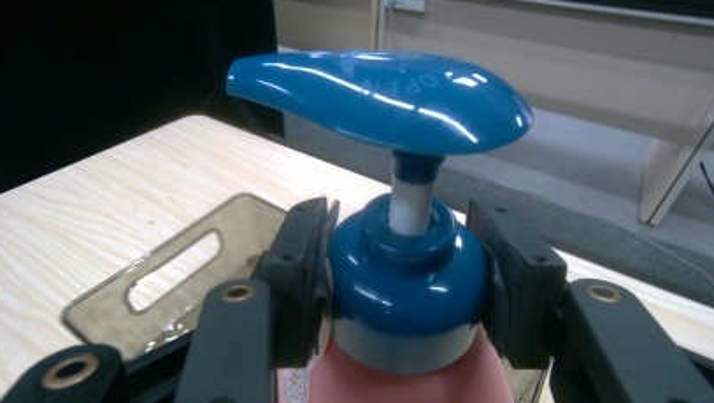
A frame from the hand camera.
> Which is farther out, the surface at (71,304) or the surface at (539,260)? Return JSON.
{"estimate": "surface at (71,304)"}
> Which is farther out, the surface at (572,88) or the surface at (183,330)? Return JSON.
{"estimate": "surface at (572,88)"}
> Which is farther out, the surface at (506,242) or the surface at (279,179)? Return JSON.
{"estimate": "surface at (279,179)"}
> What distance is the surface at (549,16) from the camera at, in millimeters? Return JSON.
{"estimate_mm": 1257}
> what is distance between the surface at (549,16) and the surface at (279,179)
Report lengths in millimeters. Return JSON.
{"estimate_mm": 1226}
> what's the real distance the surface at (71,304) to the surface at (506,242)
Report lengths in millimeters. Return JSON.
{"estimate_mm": 267}
